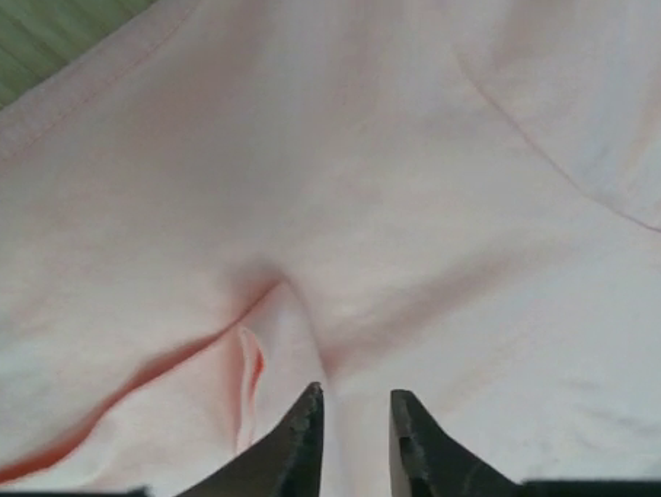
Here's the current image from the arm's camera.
<question>How close are the fingertips to the pink cloth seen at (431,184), distance-wise?
[A] 8.1cm
[B] 14.4cm
[C] 4.6cm</question>
<answer>[A]</answer>
